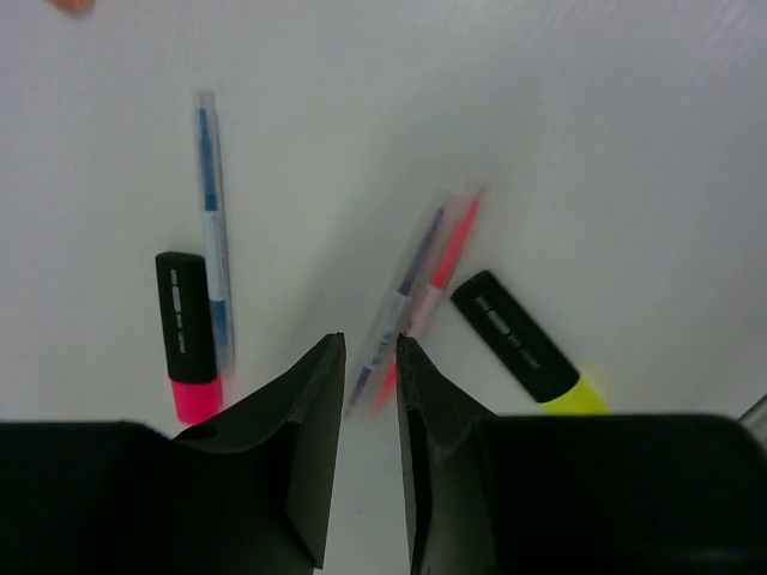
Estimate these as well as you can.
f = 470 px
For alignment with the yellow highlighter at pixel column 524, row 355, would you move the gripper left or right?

right

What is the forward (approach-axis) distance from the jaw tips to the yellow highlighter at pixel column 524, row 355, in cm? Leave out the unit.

3.7

